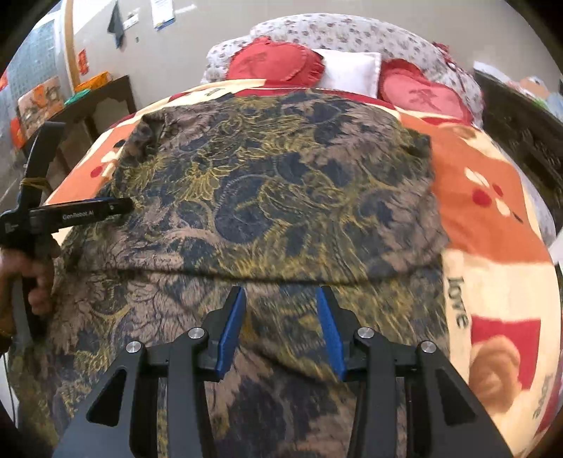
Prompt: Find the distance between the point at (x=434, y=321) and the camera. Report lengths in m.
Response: 0.122 m

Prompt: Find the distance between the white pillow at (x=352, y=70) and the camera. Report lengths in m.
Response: 0.569 m

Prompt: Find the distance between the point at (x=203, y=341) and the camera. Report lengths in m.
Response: 0.070 m

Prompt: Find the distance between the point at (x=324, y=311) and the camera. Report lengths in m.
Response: 0.102 m

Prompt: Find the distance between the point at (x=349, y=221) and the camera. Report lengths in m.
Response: 0.164 m

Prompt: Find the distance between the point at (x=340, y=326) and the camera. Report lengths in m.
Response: 0.084 m

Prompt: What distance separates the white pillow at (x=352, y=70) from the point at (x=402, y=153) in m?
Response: 0.620 m

